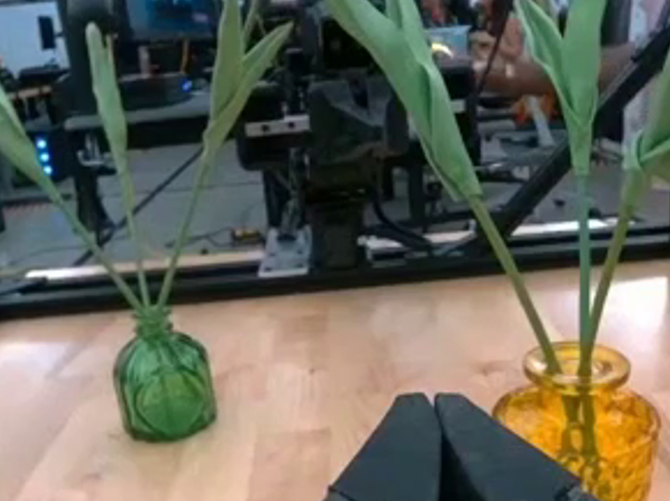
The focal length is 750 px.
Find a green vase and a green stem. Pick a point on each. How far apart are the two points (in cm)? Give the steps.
Green vase: pixel (165, 384), depth ≈ 49.4 cm
Green stem: pixel (479, 208), depth ≈ 31.2 cm
Offset in the image plane ≈ 20.1 cm
Depth offset = 49.4 − 31.2 = 18.2 cm
Straight-line distance = √(offset in the image plane² + depth offset²) = √(20.1² + 18.2²) = 27.1 cm
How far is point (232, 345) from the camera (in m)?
0.649
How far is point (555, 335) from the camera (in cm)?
60.6
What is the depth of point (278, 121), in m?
0.578
